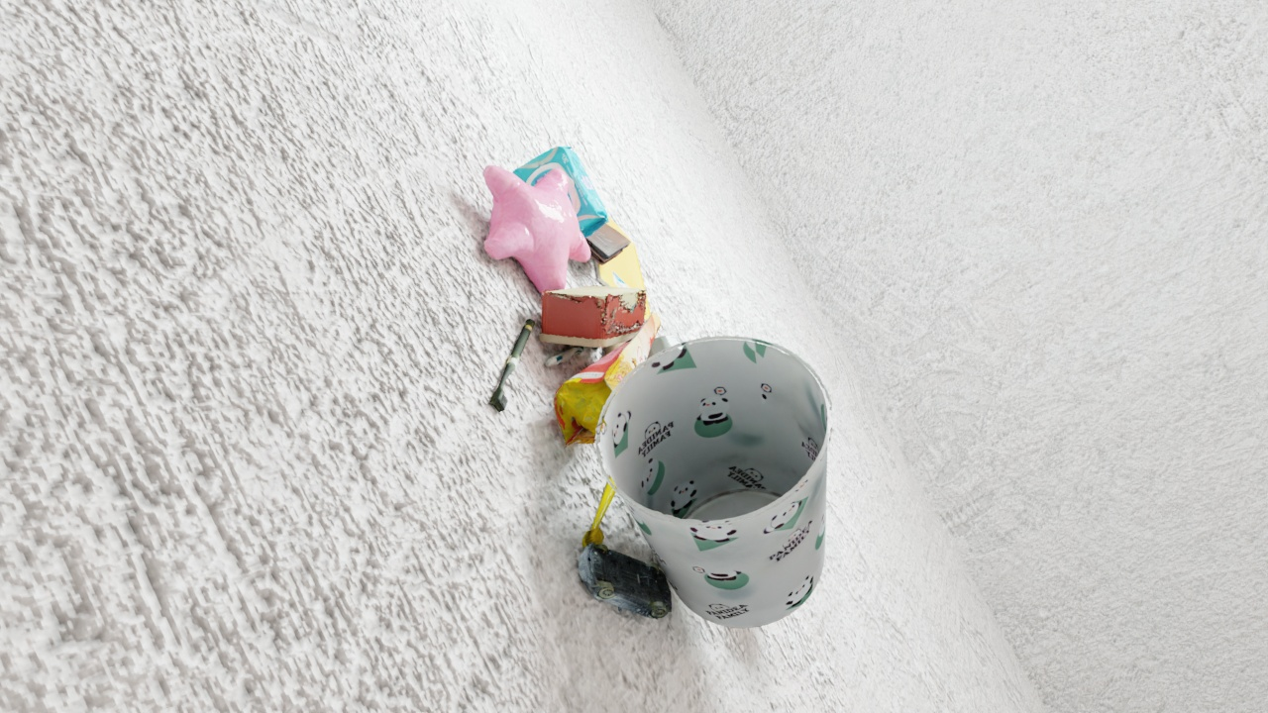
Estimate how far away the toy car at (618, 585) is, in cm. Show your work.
Endpoints: (577, 563), (671, 602)
True span ≈ 10.2 cm
Span in the image = √((671 − 577)² + (602 − 563)²) = 102 px
Focal length ≈ 910 px
Distance = focal length × true span ÷ span in the image = 910 × 10.2 ÷ 102 = 91.0 cm
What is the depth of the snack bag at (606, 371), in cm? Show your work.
Endpoints: (651, 313), (567, 444)
True span ≈ 18.1 cm
Span in the image = √((651 − 567)² + (444 − 313)²) = 156 px
Distance = focal length × true span ÷ span in the image = 910 × 18.1 ÷ 156 = 105.6 cm
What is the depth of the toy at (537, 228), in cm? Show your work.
Endpoints: (557, 164), (556, 290)
True span ≈ 15.5 cm
Span in the image = √((557 − 556)² + (290 − 164)²) = 126 px
Distance = focal length × true span ÷ span in the image = 910 × 15.5 ÷ 126 = 111.9 cm
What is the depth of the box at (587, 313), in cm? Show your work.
Endpoints: (541, 316), (645, 316)
True span ≈ 12.8 cm
Span in the image = 645 − 541 = 104 px
Distance = focal length × true span ÷ span in the image = 910 × 12.8 ÷ 104 = 112.0 cm
